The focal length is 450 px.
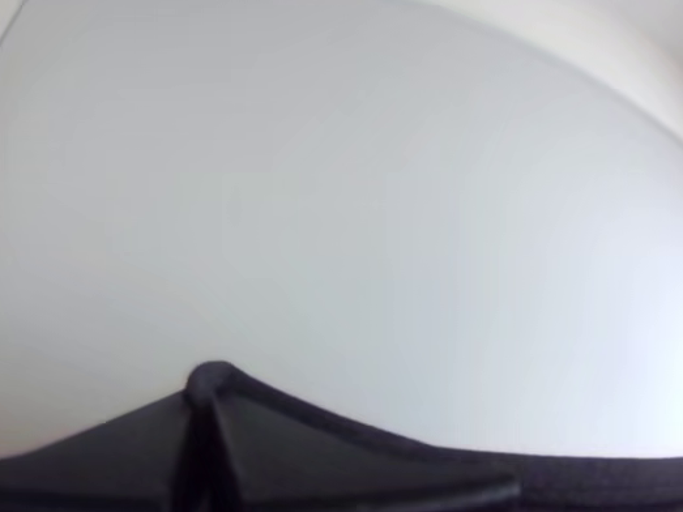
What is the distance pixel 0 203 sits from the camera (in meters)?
0.592

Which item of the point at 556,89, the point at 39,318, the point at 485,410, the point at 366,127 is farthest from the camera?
the point at 556,89

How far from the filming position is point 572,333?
0.761 metres

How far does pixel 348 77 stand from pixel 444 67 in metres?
0.219

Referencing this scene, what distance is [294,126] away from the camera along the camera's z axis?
2.416 feet

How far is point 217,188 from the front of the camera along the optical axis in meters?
0.678

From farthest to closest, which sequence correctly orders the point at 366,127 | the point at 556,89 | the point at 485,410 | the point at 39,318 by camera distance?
the point at 556,89
the point at 366,127
the point at 485,410
the point at 39,318

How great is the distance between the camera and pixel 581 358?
75.4 centimetres

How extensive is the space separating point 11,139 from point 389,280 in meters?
0.700

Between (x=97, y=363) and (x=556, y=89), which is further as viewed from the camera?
(x=556, y=89)

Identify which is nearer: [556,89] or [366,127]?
[366,127]

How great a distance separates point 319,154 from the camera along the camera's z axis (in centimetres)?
73.1

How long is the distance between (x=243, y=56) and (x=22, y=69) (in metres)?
0.441

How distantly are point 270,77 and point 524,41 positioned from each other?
0.645 metres

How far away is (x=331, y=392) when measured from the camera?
633 mm

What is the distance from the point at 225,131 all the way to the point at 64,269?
1.132ft

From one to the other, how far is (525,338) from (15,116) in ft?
3.264

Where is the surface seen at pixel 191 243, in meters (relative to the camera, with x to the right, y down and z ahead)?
(-0.223, -0.020, 0.645)

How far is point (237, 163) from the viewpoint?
0.696 metres

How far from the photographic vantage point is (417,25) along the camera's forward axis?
34.24 inches

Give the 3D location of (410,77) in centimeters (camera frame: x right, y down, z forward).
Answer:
(15.1, -33.7, 82.2)

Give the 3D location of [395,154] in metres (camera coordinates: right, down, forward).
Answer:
(0.098, -0.171, 0.763)

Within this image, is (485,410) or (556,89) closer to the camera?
(485,410)
